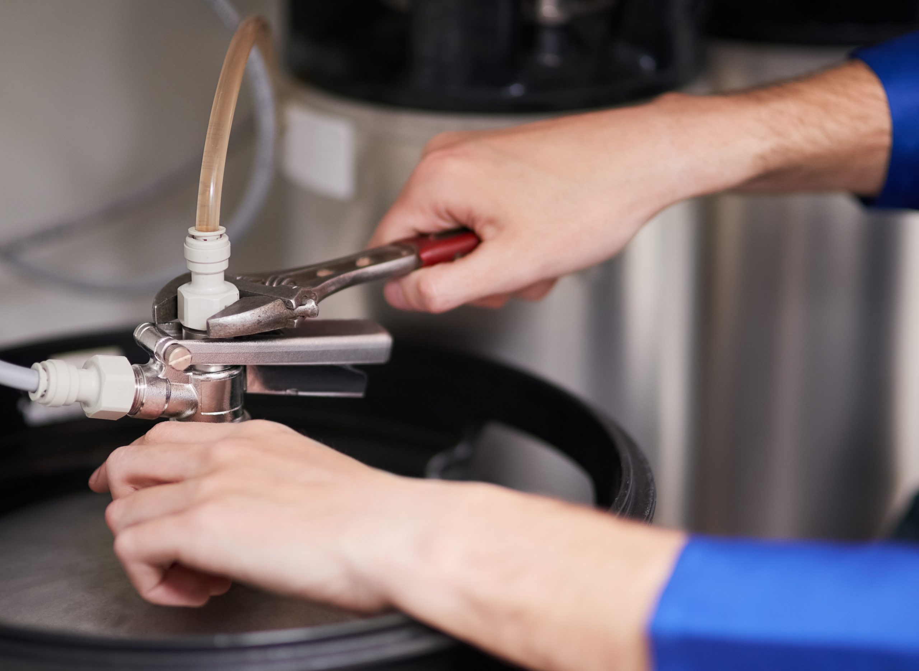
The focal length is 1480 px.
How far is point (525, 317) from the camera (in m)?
0.83
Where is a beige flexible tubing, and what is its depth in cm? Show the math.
Pixel: (224, 117)
Opposite edges: (199, 230), (252, 17)
Size in pixels = √((252 − 199)² + (230 − 17)²) = 219 px
Real size ≈ 8.9 cm
Depth = focal length × real size ÷ size in pixels = 1480 × 8.9 ÷ 219 = 60.1 cm
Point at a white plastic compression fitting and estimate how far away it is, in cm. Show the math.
Pixel: (88, 386)
Opposite edges: (38, 382), (136, 389)
Size in pixels = √((136 − 38)² + (389 − 382)²) = 98 px
Real size ≈ 3.8 cm
Depth = focal length × real size ÷ size in pixels = 1480 × 3.8 ÷ 98 = 57.4 cm
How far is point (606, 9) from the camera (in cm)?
88.0
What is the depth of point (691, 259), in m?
0.85
